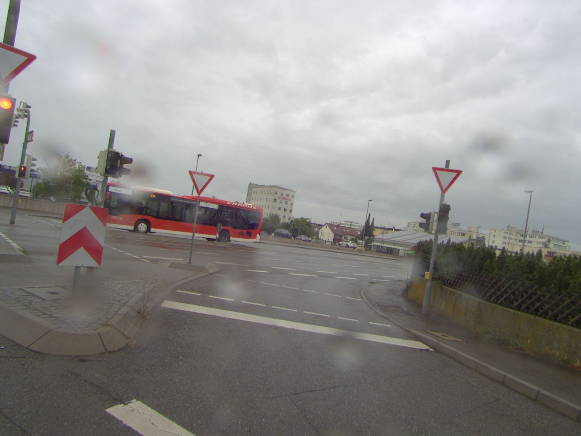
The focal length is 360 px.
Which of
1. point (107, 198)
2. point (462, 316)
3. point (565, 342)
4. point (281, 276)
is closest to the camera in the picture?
point (565, 342)

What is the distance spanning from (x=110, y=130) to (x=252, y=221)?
71.4ft

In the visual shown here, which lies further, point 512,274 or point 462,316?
point 462,316

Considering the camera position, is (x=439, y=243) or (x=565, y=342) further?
(x=439, y=243)

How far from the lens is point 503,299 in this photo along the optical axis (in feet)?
24.8

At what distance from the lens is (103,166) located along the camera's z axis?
29.1 ft

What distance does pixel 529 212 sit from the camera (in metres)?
29.4

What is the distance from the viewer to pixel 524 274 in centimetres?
725

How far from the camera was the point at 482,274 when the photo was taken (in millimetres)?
8827

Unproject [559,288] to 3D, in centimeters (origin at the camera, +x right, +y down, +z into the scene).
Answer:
(516, 130, 669)

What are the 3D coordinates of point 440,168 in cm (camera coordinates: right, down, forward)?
(424, -135, 1007)

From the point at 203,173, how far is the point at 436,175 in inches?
282

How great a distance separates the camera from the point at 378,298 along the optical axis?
12.1 m

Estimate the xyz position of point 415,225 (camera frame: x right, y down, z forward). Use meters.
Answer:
(3.61, 0.21, 10.27)

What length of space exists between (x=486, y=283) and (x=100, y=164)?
9.59 metres

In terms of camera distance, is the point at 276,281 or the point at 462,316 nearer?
the point at 462,316

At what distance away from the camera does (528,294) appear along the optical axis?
711cm

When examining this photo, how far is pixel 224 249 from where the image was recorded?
22.6 m

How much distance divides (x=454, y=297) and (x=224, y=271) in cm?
724

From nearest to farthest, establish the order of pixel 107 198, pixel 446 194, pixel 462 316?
pixel 462 316, pixel 446 194, pixel 107 198

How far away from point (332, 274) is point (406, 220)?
28.9ft

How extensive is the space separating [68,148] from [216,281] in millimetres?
6132

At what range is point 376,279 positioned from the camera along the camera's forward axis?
20.1 m
